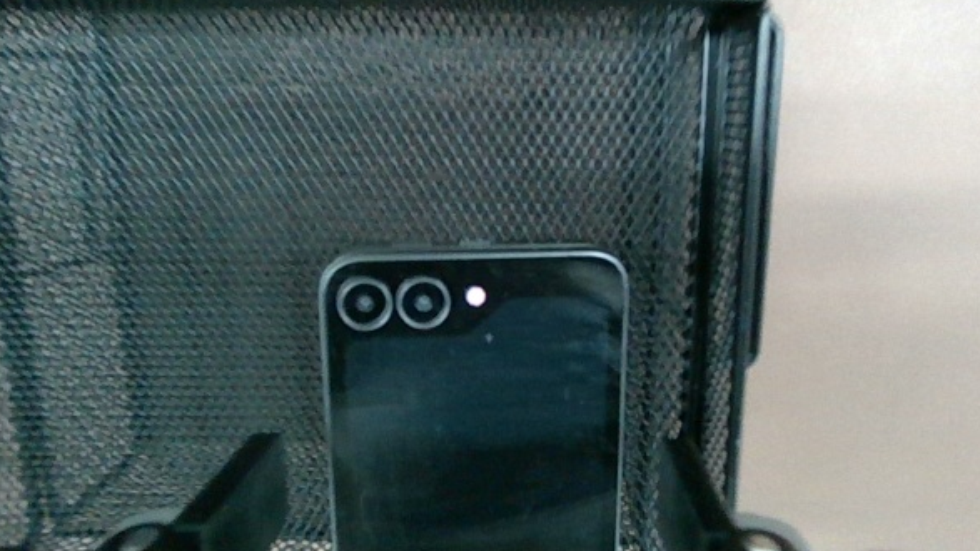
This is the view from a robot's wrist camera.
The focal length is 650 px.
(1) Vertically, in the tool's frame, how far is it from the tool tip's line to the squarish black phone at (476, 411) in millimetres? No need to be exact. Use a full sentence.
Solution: Relative to where the jaws point in the wrist view, the squarish black phone at (476, 411) is 4 millimetres up.
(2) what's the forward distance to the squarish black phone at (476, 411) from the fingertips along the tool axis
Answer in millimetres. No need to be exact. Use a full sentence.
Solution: The along-axis distance from the fingertips to the squarish black phone at (476, 411) works out to 18 millimetres.
